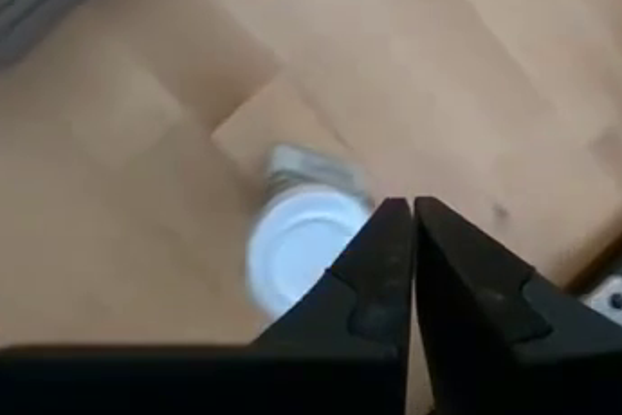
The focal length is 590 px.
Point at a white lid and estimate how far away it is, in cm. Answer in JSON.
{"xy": [314, 217], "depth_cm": 18.7}
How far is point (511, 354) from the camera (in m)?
0.061
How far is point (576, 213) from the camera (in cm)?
31.4
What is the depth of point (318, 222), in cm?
18.7
